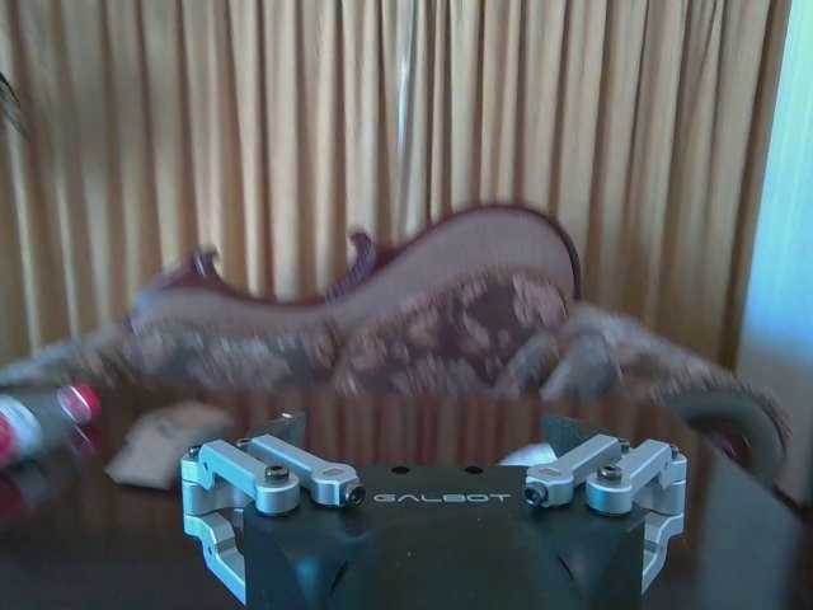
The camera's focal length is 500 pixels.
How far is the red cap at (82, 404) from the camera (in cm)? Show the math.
Actual size ≈ 4.7 cm
Opposite edges: (64, 386), (95, 417)
Size in the image = √((95 − 64)² + (417 − 386)²) = 44 px
Depth = focal length × actual size / size in the image = 500 × 4.7 / 44 = 53.4 cm
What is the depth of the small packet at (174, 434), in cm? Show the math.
Actual size ≈ 11.5 cm
Opposite edges: (122, 483), (206, 405)
Size in the image = √((206 − 122)² + (483 − 405)²) = 115 px
Depth = focal length × actual size / size in the image = 500 × 11.5 / 115 = 50.0 cm
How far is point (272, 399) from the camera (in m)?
0.627
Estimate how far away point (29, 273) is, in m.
2.361
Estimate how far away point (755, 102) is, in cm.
219.8
